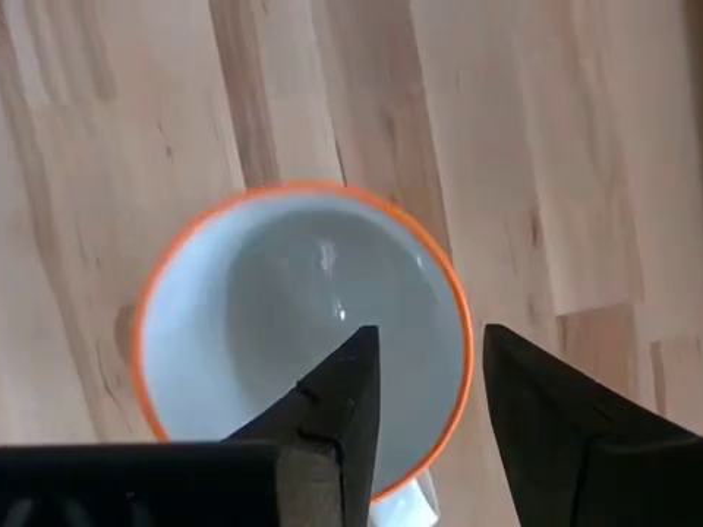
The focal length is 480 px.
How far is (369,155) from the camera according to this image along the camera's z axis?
8.55 inches

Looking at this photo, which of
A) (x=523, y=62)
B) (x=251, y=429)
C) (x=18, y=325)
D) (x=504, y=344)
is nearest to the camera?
(x=251, y=429)

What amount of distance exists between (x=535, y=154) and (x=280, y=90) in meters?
0.120

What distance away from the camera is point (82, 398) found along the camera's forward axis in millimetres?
234

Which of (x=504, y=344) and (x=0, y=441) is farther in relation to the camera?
(x=0, y=441)

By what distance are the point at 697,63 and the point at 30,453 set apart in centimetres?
27.1

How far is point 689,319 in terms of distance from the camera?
215 millimetres

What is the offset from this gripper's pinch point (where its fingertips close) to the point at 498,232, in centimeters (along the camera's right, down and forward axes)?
(4.9, -3.4, 10.9)

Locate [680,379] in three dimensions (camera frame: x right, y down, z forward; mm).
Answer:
(161, 57, 218)

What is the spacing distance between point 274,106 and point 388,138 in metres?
0.053

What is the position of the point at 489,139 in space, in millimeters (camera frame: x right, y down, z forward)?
(64, -57, 214)

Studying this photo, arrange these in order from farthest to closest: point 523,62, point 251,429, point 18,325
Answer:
1. point 18,325
2. point 523,62
3. point 251,429

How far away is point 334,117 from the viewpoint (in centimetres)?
21.7

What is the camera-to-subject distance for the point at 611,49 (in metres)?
0.207

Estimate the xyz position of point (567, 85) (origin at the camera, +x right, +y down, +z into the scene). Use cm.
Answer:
(9.9, -8.2, 20.9)

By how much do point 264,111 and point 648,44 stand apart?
7.00 inches

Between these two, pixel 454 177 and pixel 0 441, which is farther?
pixel 0 441

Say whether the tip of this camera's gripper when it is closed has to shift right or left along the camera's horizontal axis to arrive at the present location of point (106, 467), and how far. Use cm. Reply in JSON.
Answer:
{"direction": "left", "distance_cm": 3.8}

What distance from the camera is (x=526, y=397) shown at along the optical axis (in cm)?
7.7

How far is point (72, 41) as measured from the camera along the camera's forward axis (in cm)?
22.0

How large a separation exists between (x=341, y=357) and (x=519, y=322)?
0.518 feet

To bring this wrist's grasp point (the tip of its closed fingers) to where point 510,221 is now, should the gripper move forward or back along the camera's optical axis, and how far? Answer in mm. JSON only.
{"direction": "forward", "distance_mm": 108}

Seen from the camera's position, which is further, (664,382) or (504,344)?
(664,382)

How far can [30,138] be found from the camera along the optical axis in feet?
0.737

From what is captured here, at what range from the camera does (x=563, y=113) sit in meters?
0.211

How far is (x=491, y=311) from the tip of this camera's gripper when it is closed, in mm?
122

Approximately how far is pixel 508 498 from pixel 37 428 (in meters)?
0.229
